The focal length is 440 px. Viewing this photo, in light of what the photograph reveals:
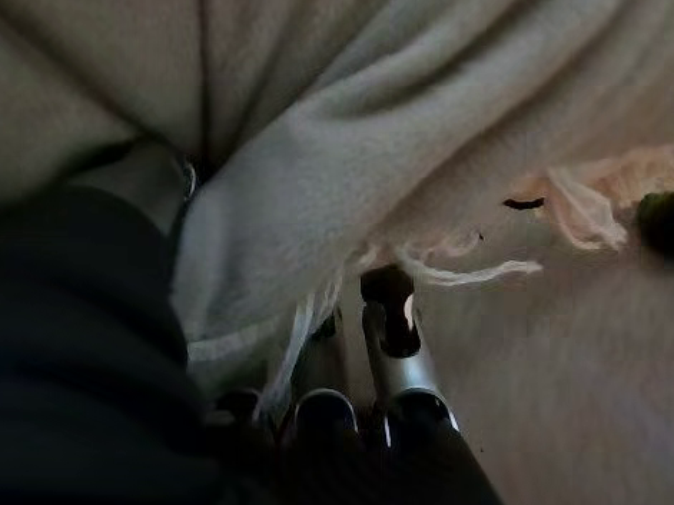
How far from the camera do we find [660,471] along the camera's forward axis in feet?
1.437

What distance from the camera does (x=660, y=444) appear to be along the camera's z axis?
0.439 metres

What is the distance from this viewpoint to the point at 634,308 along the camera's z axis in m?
0.438

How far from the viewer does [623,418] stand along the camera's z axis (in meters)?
0.447

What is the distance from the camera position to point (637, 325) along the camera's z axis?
17.28 inches

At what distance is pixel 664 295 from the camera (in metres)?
0.428

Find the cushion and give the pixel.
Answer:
(441, 75)

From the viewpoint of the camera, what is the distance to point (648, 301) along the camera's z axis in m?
0.433

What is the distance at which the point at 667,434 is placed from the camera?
43.6cm
